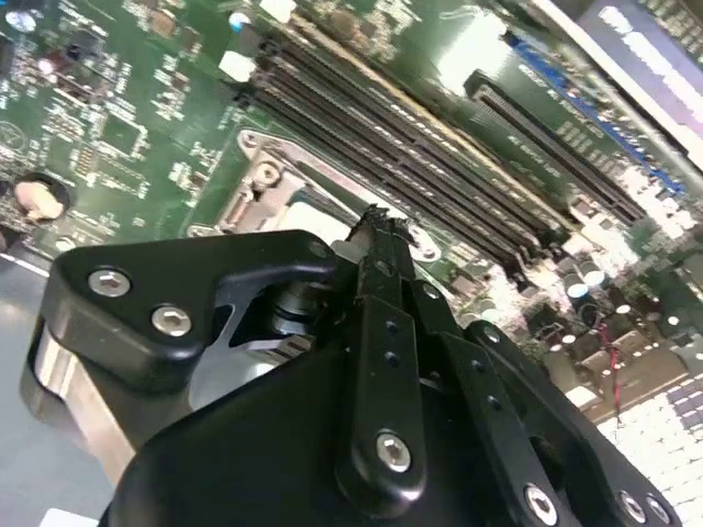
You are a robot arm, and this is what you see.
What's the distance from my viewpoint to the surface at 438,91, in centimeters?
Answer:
I'd say 16 centimeters.
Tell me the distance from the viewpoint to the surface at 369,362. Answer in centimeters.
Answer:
Around 8 centimeters.
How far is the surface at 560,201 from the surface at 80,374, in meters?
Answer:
It's about 0.18 meters.
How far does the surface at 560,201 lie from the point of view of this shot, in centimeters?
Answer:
About 18 centimeters.
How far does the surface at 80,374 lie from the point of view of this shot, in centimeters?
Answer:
About 7 centimeters from the camera.
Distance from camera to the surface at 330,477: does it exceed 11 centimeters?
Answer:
No
